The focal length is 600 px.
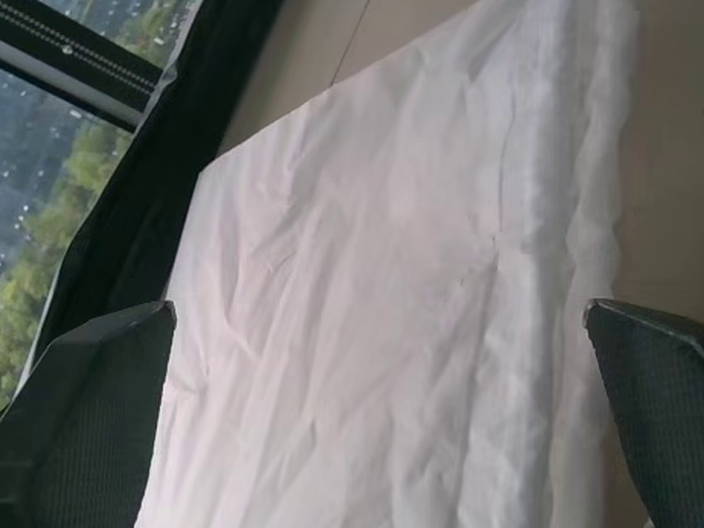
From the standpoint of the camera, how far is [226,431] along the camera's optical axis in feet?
0.723

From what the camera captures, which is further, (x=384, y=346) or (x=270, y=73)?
(x=270, y=73)

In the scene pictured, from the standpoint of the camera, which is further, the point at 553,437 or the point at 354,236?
the point at 354,236

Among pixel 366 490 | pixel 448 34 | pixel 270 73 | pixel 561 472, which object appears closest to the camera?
pixel 561 472

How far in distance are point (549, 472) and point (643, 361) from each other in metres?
0.028

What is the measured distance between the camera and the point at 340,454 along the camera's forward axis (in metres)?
0.154

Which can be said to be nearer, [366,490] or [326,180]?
[366,490]

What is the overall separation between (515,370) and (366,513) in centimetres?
5.0

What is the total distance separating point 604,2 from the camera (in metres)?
0.140

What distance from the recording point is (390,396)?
0.486 feet

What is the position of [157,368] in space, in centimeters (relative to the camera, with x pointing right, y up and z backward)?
(-3.0, -1.6, -9.1)

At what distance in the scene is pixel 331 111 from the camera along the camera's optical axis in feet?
0.833

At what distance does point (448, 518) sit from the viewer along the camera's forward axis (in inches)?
4.49

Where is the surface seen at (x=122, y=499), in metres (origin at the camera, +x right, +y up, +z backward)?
(-0.029, -0.030, -0.073)

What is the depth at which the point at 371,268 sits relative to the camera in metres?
0.186

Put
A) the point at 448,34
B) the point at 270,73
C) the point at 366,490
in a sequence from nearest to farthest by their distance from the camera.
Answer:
the point at 366,490
the point at 448,34
the point at 270,73

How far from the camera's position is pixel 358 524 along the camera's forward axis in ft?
0.443

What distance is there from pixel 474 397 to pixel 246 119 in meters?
0.387

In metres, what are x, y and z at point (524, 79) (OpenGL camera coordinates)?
(0.043, 0.046, -0.151)

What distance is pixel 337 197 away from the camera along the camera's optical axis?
22.3 cm

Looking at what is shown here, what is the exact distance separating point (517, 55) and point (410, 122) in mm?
48

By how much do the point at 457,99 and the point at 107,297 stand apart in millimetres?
383
